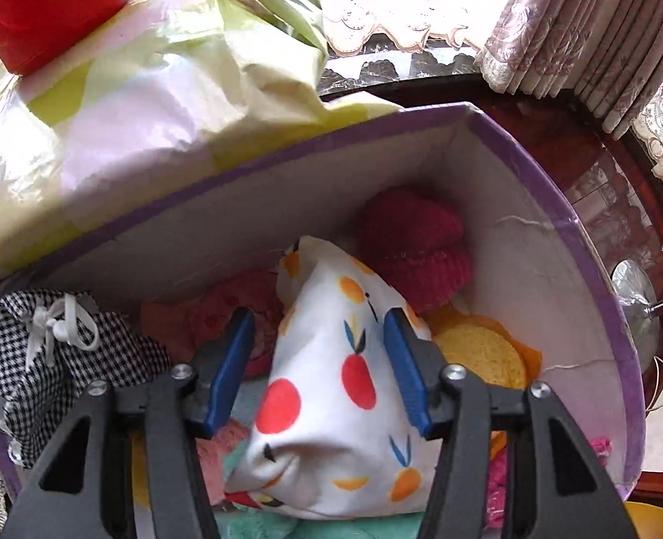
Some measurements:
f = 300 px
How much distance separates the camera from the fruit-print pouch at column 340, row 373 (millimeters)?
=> The camera is 90 mm from the fruit-print pouch at column 340, row 373.
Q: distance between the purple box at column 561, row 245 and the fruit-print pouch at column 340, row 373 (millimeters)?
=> The distance is about 119 mm.
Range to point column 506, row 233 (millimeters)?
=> Roughly 146 mm from the viewpoint.
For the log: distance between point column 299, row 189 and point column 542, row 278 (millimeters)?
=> The distance is about 136 mm.
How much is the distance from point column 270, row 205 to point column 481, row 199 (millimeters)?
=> 113 mm or so.
